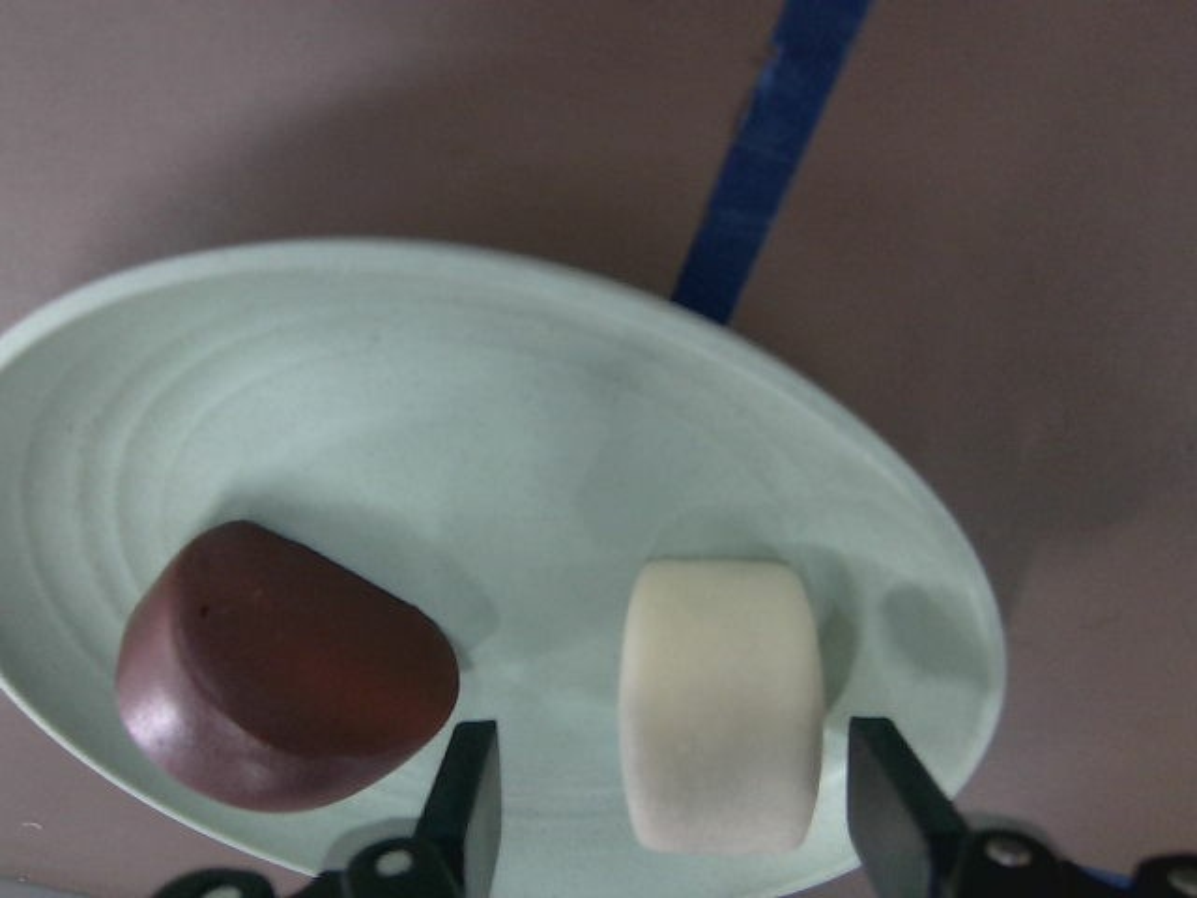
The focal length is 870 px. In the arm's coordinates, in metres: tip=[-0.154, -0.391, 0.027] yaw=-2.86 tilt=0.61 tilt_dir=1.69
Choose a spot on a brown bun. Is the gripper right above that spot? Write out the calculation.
Brown bun: at (281, 668)
Going straight down, the gripper lands at: (670, 762)
Offset right in the picture ≈ -0.071 m
Offset up in the picture ≈ 0.017 m
Picture right, in the arm's axes = (cos(yaw), sin(yaw)) = (cos(-2.86), sin(-2.86)) = (-0.961, -0.278)
Picture up, in the arm's axes = (-sin(yaw), cos(yaw)) = (0.278, -0.961)
Move = offset right × picture right + offset up × picture up = -0.071 × (-0.961, -0.278) + 0.017 × (0.278, -0.961) = (0.073, 0.003) m
New position = tip + move = (-0.154, -0.391) + (0.073, 0.003) = (-0.081, -0.388) m
Distance to move = √(0.073² + 0.003²) = 0.073 m
Lined up (within 0.02 m)? 0.073 ≥ 0.02, so no
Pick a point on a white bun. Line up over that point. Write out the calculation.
White bun: at (721, 702)
Going straight down, the gripper lands at: (670, 762)
Offset right in the picture ≈ 0.008 m
Offset up in the picture ≈ 0.021 m
Picture right, in the arm's axes = (cos(yaw), sin(yaw)) = (cos(-2.86), sin(-2.86)) = (-0.961, -0.278)
Picture up, in the arm's axes = (-sin(yaw), cos(yaw)) = (0.278, -0.961)
Move = offset right × picture right + offset up × picture up = 0.008 × (-0.961, -0.278) + 0.021 × (0.278, -0.961) = (-0.002, -0.022) m
New position = tip + move = (-0.154, -0.391) + (-0.002, -0.022) = (-0.156, -0.413) m
Distance to move = √((-0.002)² + (-0.022)²) = 0.022 m
Lined up before the move (within 0.02 m)? 0.022 ≥ 0.02, so no
